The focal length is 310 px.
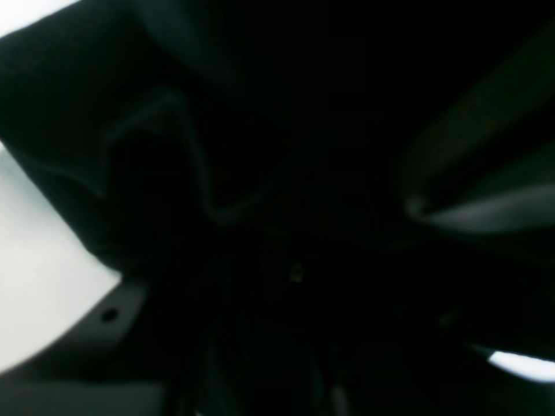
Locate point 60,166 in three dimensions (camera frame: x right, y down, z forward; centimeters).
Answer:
(-6.8, -1.3, 9.5)

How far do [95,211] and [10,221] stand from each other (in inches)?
1.77

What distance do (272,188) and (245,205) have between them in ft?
0.03

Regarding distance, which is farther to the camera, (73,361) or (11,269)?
(11,269)

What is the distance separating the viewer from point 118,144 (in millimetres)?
97

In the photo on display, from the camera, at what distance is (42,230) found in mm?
116

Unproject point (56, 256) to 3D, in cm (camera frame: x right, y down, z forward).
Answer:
(-8.4, 1.9, 11.4)

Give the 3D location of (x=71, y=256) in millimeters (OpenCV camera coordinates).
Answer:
(-78, 18, 114)

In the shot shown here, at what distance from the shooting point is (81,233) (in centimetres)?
10.7

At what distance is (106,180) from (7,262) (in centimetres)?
5.8

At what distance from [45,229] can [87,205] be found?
0.03 metres

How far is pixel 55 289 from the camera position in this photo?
113mm

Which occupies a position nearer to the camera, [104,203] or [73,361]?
[73,361]

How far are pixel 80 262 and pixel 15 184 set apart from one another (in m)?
0.04

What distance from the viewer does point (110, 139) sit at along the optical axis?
0.10m

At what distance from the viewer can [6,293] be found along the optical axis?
0.367 ft

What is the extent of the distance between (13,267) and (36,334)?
0.089ft

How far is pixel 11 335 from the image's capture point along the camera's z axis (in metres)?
0.11

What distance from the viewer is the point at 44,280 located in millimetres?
113

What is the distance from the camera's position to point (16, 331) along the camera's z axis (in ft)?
0.36

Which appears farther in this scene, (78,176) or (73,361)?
(78,176)
